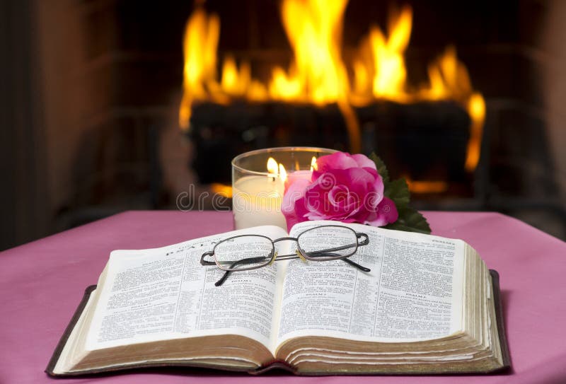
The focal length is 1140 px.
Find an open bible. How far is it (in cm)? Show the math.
Pixel: (293, 309)
Endpoints: (74, 316), (499, 305)
Span in the image = sqrt((499 - 74)^2 + (316 - 305)^2) = 425 px
Real span: about 32.2 cm
Distance from the camera = focal length * real span / span in the image = 1140 * 32.2 / 425 = 86.4 cm
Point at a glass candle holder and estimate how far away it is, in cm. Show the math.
Pixel: (268, 182)
Endpoints: (234, 226), (303, 146)
Span in the image = sqrt((303 - 234)^2 + (226 - 146)^2) = 106 px
Real span: about 9.7 cm
Distance from the camera = focal length * real span / span in the image = 1140 * 9.7 / 106 = 104.3 cm
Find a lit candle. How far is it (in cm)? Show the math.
Pixel: (260, 198)
Endpoints: (241, 228), (279, 164)
Span in the image = sqrt((279 - 241)^2 + (228 - 164)^2) = 74 px
Real span: about 6.8 cm
Distance from the camera = focal length * real span / span in the image = 1140 * 6.8 / 74 = 104.8 cm
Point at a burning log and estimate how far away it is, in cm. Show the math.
Pixel: (325, 126)
Endpoints: (191, 130), (469, 136)
Span in the image = sqrt((469 - 191)^2 + (136 - 130)^2) = 278 px
Real span: about 47.7 cm
Distance from the camera = focal length * real span / span in the image = 1140 * 47.7 / 278 = 195.6 cm
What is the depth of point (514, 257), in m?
1.073
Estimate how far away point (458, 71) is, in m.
2.138
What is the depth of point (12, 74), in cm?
180.7
